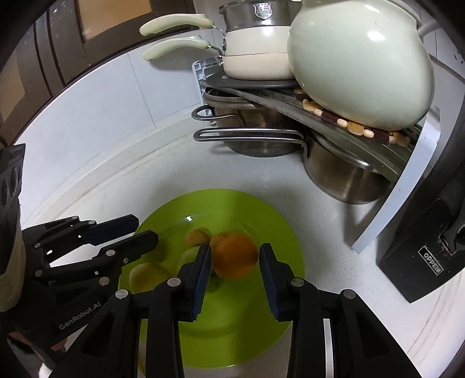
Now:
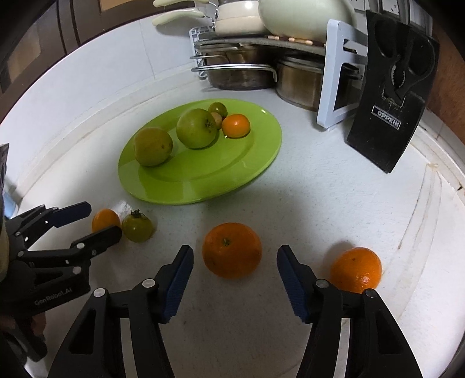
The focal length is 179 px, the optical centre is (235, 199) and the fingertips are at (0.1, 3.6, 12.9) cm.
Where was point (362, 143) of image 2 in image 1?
[394, 275]
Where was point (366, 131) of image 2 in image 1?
[403, 266]
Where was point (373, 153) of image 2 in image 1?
[402, 285]
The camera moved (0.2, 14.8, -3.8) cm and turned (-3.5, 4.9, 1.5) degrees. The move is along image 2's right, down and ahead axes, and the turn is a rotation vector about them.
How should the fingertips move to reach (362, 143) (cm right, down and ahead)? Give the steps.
Same point in image 1: (394, 275)
Lens distortion: too large to triangulate
Depth by eye ≈ 18.8 cm
Right of the camera ≈ 17.1 cm
Down from the camera ≈ -7.5 cm
Offset = (right, down, depth) − fingertips = (17.1, -7.5, 18.8) − (0.1, 3.6, 12.9) = (17.0, -11.1, 5.9) cm
Between the fingers? no
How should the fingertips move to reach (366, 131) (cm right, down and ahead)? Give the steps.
Same point in image 1: (403, 266)
Lens distortion: too large to triangulate
Depth by eye ≈ 17.4 cm
Right of the camera ≈ 17.0 cm
Down from the camera ≈ -8.8 cm
Offset = (right, down, depth) − fingertips = (17.0, -8.8, 17.4) − (0.1, 3.6, 12.9) = (16.9, -12.4, 4.5) cm
Between the fingers? no
